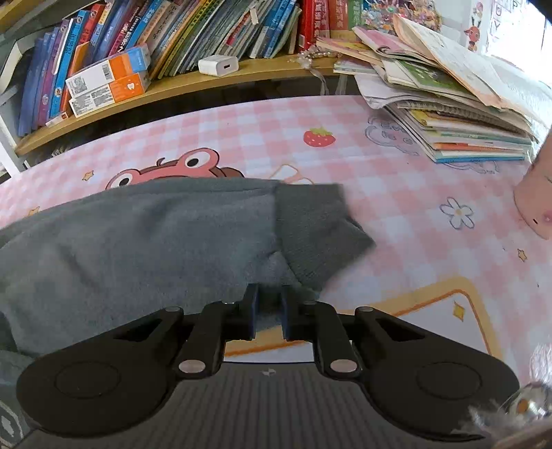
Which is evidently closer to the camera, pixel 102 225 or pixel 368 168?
pixel 102 225

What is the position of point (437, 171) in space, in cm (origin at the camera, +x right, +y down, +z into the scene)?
(19.4, -6.5, 24.1)

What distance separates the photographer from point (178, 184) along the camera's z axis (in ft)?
0.70

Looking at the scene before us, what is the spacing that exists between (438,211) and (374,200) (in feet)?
0.23

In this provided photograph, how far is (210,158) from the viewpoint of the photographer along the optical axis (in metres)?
0.27

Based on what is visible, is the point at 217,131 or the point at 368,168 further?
the point at 217,131

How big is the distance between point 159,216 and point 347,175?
17.7cm

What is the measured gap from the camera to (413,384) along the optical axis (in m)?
0.04

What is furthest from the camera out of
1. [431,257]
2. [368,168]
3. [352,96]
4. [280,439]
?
[352,96]

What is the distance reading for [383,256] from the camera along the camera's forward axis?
0.18 meters

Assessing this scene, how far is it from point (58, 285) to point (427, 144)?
407 mm

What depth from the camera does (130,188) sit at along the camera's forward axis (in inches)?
8.86

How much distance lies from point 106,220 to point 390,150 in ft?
1.00

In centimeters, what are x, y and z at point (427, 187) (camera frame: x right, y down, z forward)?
(16.7, -4.4, 22.7)

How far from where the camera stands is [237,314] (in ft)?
0.29

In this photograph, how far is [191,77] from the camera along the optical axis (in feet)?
1.16

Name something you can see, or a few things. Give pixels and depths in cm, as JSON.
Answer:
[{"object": "grey garment", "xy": [138, 235], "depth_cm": 18.1}, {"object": "pink checked tablecloth", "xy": [414, 180], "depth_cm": 23.4}, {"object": "bookshelf", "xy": [173, 86], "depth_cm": 34.1}]

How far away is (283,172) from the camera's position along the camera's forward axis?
0.814 feet
